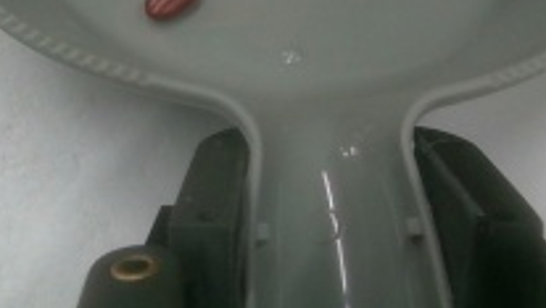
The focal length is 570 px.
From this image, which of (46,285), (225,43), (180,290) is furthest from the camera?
(225,43)

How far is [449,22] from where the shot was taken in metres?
0.157

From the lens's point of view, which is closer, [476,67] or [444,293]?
[444,293]

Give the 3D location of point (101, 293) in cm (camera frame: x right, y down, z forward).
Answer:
(-2.0, 1.6, 6.6)

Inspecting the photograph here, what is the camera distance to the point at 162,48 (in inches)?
5.49

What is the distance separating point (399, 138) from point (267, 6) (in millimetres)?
77

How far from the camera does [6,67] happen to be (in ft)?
0.443

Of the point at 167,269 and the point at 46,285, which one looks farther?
the point at 46,285

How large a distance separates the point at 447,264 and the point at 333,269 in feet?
0.052

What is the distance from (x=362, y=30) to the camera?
15.5 centimetres

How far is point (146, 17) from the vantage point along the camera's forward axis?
147 mm

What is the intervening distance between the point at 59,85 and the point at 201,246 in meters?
0.076

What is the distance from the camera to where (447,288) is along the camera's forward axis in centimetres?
7.7

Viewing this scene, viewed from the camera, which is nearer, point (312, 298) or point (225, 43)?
point (312, 298)

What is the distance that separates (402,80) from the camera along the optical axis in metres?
0.137

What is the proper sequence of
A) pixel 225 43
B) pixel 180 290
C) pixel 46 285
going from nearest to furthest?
1. pixel 180 290
2. pixel 46 285
3. pixel 225 43

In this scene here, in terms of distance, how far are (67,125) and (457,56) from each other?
96 millimetres

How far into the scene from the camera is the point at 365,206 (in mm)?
86

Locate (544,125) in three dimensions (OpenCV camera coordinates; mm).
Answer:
(70, -7, 146)

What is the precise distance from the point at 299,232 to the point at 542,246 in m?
0.033

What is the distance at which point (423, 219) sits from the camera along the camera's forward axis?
8.2 cm

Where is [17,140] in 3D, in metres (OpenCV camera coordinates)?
(-0.058, -0.003, 0.130)
